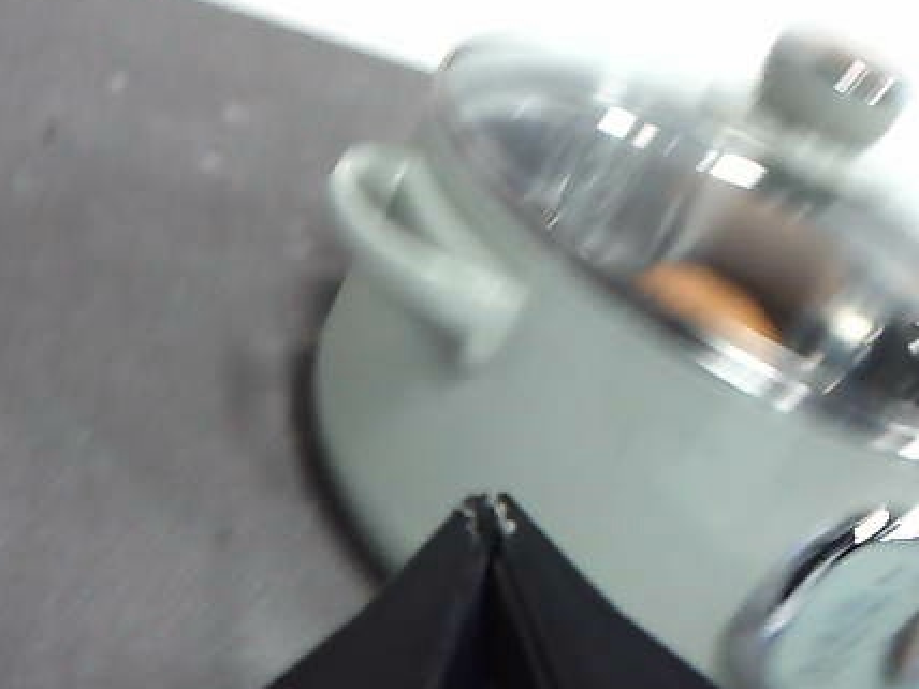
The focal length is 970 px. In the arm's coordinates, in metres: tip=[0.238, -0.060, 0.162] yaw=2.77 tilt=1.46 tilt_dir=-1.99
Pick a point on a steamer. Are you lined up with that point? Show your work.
Steamer: at (647, 436)
Spot straight below the gripper: below the image
Offset right in the image ≈ 0.056 m
Offset up in the image ≈ 0.099 m
Image right, in the arm's axes = (cos(yaw), sin(yaw)) = (cos(2.77), sin(2.77)) = (-0.932, 0.363)
Image up, in the arm's axes = (-sin(yaw), cos(yaw)) = (-0.363, -0.932)
Move = offset right × image right + offset up × image up = 0.056 × (-0.932, 0.363) + 0.099 × (-0.363, -0.932) = (-0.088, -0.072) m
New position = tip + move = (0.238, -0.060) + (-0.088, -0.072) = (0.150, -0.132) m
Length of the move = √((-0.088)² + (-0.072)²) = 0.114 m
Lined up (within 0.02 m)? 0.114 ≥ 0.02, so no
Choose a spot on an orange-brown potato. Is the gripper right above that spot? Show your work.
Orange-brown potato: at (711, 292)
Spot straight below the gripper: below the image
Offset right in the image ≈ 0.099 m
Offset up in the image ≈ 0.216 m
Image right, in the arm's axes = (cos(yaw), sin(yaw)) = (cos(2.77), sin(2.77)) = (-0.932, 0.363)
Image up, in the arm's axes = (-sin(yaw), cos(yaw)) = (-0.363, -0.932)
Move = offset right × image right + offset up × image up = 0.099 × (-0.932, 0.363) + 0.216 × (-0.363, -0.932) = (-0.171, -0.165) m
New position = tip + move = (0.238, -0.060) + (-0.171, -0.165) = (0.067, -0.225) m
Length of the move = √((-0.171)² + (-0.165)²) = 0.238 m
Lined up (within 0.02 m)? 0.238 ≥ 0.02, so no
